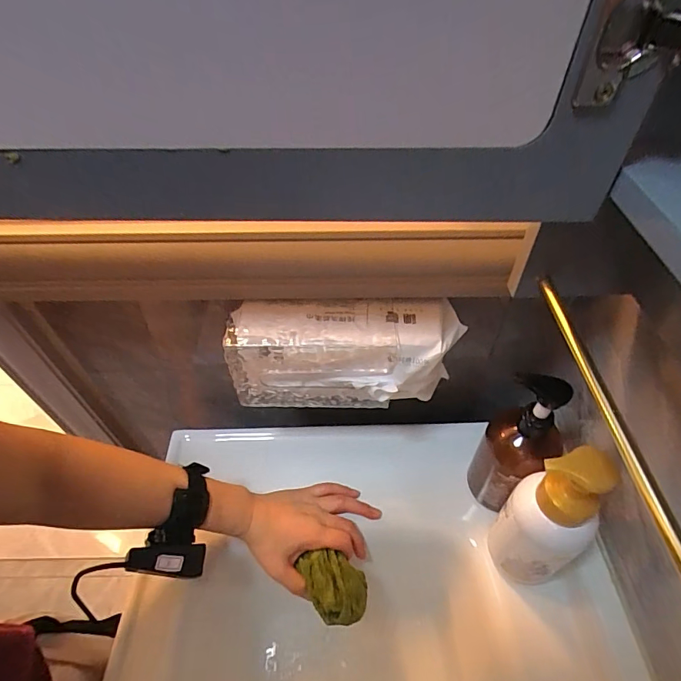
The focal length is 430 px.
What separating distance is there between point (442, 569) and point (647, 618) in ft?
0.662

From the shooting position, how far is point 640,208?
25.7 cm

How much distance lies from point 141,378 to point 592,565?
0.592m

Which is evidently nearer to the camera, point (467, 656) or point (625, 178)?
point (625, 178)

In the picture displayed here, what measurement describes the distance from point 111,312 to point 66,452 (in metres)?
0.208

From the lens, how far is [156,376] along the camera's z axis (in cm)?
60.7

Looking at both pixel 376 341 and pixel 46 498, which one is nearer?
pixel 46 498

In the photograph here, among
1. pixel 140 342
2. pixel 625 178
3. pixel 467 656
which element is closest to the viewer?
pixel 625 178

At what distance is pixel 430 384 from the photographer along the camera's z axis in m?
0.475

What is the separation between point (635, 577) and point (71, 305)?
652 millimetres

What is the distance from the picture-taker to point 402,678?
49.2 centimetres

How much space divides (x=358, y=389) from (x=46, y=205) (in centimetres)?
31.0

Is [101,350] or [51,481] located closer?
[51,481]

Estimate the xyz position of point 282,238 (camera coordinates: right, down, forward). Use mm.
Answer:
(-54, -95, 405)

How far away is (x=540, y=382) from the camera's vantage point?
391mm

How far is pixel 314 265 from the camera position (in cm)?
42.3

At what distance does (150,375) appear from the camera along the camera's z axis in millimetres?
604

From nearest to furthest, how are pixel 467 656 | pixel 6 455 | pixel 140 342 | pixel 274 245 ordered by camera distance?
1. pixel 6 455
2. pixel 274 245
3. pixel 467 656
4. pixel 140 342

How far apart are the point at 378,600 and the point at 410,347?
1.095 ft

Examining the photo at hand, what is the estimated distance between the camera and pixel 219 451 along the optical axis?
578mm

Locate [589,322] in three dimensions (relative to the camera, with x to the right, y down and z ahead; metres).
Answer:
(0.270, -0.020, 0.464)

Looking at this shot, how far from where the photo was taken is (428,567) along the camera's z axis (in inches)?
20.24

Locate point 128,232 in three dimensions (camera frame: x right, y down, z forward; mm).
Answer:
(-197, -100, 401)
